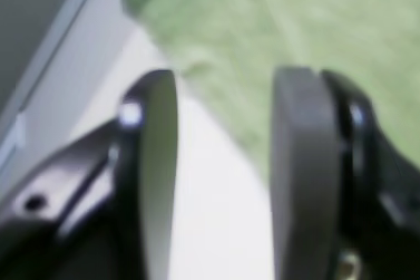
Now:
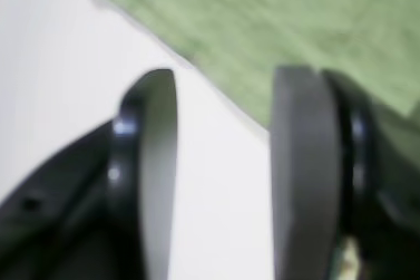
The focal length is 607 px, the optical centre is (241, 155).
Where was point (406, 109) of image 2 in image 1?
hidden
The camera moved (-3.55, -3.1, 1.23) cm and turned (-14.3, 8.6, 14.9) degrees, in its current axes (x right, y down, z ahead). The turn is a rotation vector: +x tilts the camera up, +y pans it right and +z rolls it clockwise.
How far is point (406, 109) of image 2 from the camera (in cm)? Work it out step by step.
In image 1: hidden, so can't triangulate
Estimated depth ~ 23.1 cm
